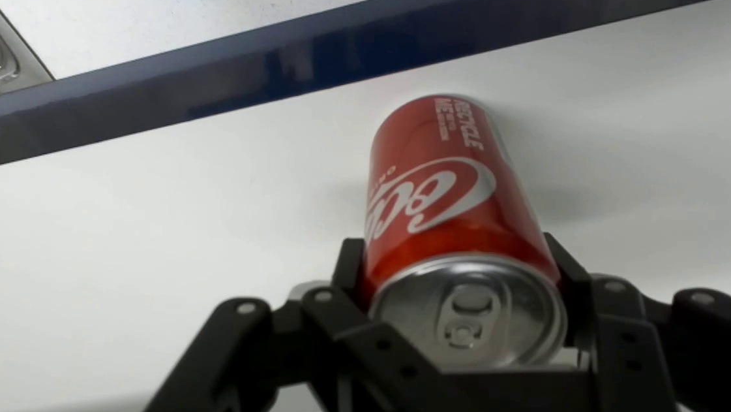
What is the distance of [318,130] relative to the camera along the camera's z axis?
0.205 metres

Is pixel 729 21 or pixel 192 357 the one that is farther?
pixel 729 21

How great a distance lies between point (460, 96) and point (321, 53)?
0.210ft

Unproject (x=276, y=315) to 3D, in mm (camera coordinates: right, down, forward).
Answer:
(-23, 28, 119)

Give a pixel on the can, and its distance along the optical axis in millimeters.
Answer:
(438, 176), 152 millimeters

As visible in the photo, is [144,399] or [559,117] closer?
[559,117]

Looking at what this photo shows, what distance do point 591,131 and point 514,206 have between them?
9.5 centimetres

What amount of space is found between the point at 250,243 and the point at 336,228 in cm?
4.6

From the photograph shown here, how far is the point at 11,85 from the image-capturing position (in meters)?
0.892

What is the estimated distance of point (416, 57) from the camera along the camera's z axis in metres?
0.195

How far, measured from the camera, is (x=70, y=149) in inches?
8.02

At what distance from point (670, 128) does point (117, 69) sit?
0.271 meters

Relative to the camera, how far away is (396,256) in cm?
13.4

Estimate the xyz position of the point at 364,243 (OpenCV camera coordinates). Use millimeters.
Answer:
(0, 12, 157)

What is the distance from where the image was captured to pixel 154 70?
23.8 cm

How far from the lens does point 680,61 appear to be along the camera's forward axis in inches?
7.70

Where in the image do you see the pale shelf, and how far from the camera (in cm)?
[132,274], 26.4 cm

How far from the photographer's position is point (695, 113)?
21.3 centimetres

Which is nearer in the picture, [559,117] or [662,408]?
[662,408]
